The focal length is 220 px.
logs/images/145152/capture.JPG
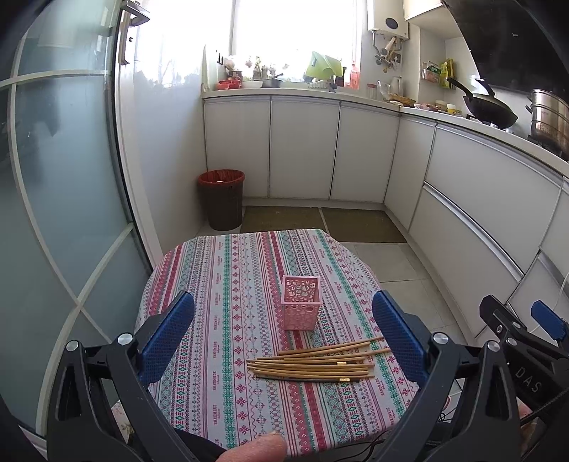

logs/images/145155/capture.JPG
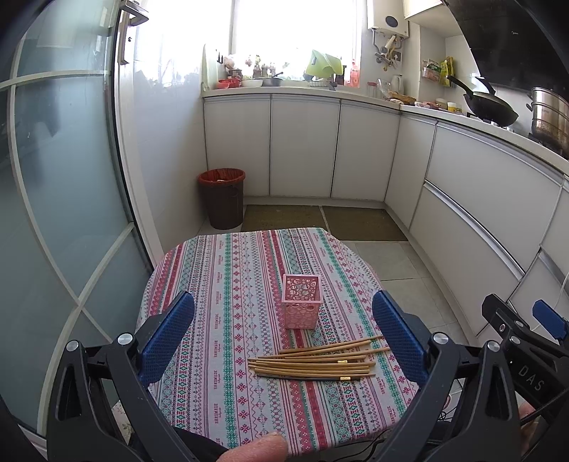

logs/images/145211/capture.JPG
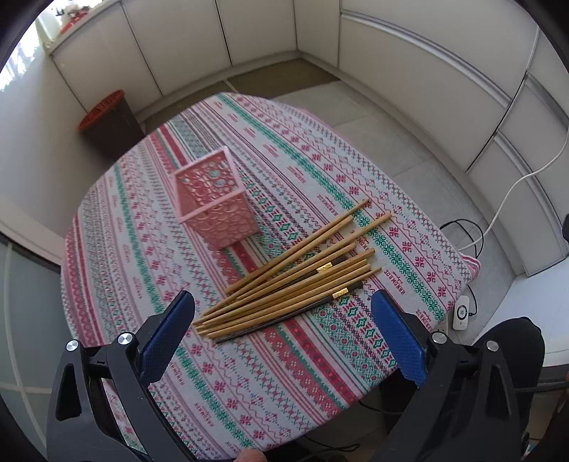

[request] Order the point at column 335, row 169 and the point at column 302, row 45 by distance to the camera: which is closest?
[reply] the point at column 335, row 169
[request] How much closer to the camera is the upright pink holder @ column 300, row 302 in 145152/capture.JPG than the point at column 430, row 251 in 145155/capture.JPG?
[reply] 524 millimetres
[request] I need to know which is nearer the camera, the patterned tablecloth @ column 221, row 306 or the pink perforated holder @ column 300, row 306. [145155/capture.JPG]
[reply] the pink perforated holder
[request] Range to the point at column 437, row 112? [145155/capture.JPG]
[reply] 729 millimetres
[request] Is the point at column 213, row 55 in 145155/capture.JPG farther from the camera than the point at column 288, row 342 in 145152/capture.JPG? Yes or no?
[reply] yes
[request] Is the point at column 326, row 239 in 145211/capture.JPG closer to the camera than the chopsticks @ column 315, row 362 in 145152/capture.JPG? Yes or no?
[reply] yes
